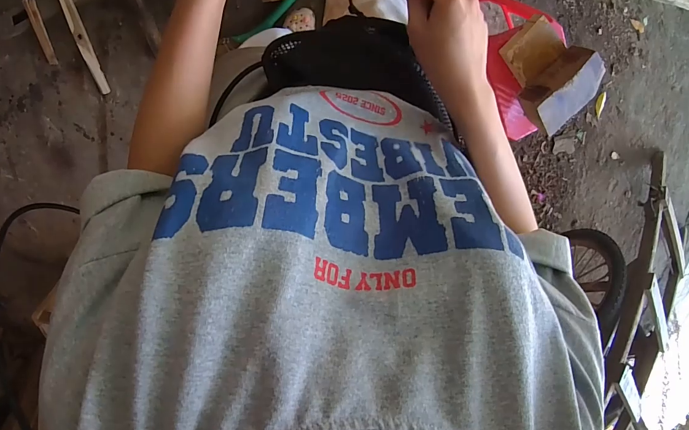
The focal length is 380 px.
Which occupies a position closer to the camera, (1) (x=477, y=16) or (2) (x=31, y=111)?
(1) (x=477, y=16)

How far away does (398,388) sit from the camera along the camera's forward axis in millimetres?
168

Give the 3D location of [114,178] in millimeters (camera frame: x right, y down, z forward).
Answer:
(-177, -28, 252)

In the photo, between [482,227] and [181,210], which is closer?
[181,210]

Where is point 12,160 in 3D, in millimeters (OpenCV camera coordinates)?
(-1337, -219, 1078)

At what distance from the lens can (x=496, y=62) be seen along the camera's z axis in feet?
2.627

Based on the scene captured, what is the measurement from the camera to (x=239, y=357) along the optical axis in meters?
0.156

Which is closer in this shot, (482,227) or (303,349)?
(303,349)

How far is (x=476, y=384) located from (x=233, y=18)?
120.0 cm

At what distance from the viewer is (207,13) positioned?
245mm

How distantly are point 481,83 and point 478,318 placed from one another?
19.0 cm

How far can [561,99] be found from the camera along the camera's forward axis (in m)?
0.718

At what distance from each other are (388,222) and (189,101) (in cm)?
18.7

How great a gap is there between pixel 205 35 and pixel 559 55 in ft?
2.870

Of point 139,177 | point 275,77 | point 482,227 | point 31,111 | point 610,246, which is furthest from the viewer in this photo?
point 610,246

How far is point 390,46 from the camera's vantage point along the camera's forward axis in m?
0.319

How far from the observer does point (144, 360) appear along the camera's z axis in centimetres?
14.2

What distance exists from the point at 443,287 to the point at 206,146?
0.557ft

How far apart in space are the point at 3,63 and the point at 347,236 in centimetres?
154.5

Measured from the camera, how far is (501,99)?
33.53 inches

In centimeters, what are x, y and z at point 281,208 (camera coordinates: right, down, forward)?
(-3.2, -0.3, 19.0)

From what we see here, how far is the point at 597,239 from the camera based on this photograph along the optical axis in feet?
4.256

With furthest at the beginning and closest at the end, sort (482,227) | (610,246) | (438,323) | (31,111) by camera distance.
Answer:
(610,246), (31,111), (482,227), (438,323)
